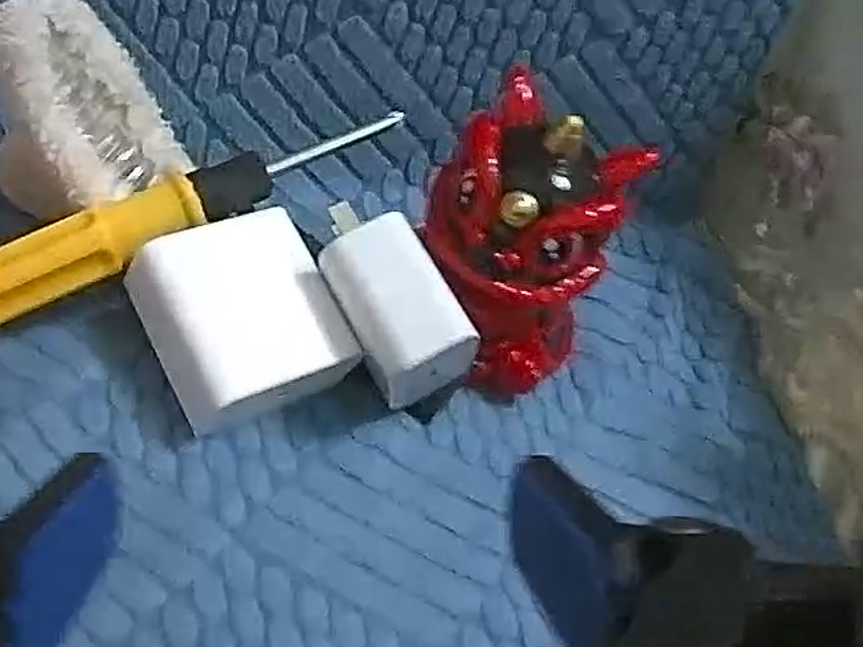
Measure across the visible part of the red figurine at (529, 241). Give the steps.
Real span ≈ 5.9 cm
Edge pixels: (429, 194), (601, 275)
Apparent span = √((601 − 429)² + (275 − 194)²) = 190 px
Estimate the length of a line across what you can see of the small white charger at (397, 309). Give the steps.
Real span ≈ 2.9 cm
Edge pixels: (351, 332), (448, 286)
Apparent span = √((448 − 351)² + (332 − 286)²) = 107 px
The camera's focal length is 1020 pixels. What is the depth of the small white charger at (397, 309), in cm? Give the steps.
Depth = focal length × real span / apparent span = 1020 × 2.9 / 107 = 27.6 cm
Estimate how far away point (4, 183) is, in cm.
29.9
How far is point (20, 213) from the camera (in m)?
0.31
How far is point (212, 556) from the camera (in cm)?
25.7
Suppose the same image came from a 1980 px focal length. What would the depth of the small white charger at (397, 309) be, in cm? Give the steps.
Depth = focal length × real span / apparent span = 1980 × 2.9 / 107 = 53.7 cm
